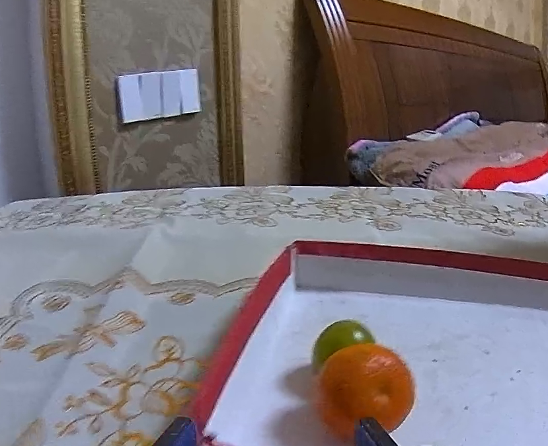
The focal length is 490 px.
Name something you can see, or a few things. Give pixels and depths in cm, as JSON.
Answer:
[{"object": "round orange tangerine", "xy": [366, 393], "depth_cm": 19.4}]

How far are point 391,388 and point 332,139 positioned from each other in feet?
3.379

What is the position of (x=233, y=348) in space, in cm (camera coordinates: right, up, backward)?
(-2.0, -6.0, -23.3)

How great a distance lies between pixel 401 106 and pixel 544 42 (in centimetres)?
175.6

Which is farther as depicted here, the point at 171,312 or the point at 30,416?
the point at 171,312

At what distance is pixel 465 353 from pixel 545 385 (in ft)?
0.173

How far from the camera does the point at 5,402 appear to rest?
229 millimetres

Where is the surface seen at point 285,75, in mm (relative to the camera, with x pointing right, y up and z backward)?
(28, 364, -1179)

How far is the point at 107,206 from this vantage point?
54.8 cm

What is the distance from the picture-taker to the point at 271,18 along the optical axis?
1.110 metres

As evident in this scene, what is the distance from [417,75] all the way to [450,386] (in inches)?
51.84

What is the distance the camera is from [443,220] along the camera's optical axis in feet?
1.627

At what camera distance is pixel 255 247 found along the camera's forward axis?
42.1 cm

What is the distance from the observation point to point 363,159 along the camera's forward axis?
44.33 inches

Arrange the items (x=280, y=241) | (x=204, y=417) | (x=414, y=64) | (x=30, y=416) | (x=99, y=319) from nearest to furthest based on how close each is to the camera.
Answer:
(x=204, y=417) → (x=30, y=416) → (x=99, y=319) → (x=280, y=241) → (x=414, y=64)

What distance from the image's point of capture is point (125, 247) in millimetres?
431

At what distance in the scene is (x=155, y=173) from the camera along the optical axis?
95.0 cm

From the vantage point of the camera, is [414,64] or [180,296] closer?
[180,296]
